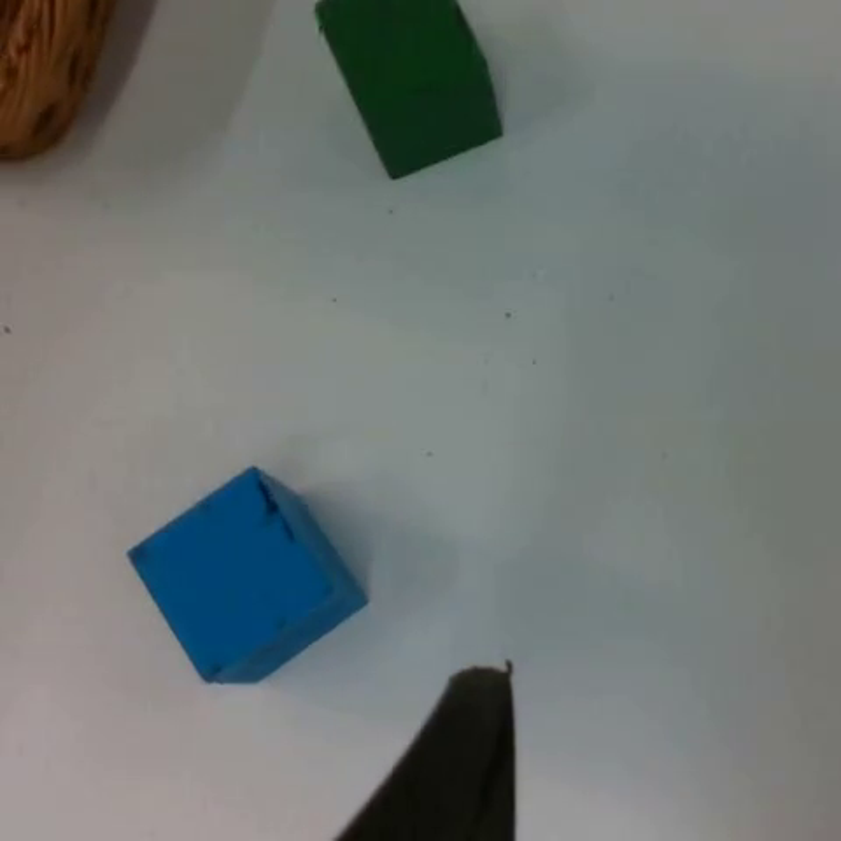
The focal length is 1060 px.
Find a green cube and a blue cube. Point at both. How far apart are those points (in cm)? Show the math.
Green cube: pixel (407, 79), depth ≈ 37.9 cm
Blue cube: pixel (247, 575), depth ≈ 34.0 cm
Difference across the image ≈ 17.7 cm
Depth difference = 37.9 - 34.0 = 3.9 cm
Total distance = √(difference across the image² + depth difference²) = √(17.7² + 3.9²) = 18.1 cm
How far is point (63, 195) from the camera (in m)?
0.431
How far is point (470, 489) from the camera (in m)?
0.393
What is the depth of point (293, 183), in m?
0.427
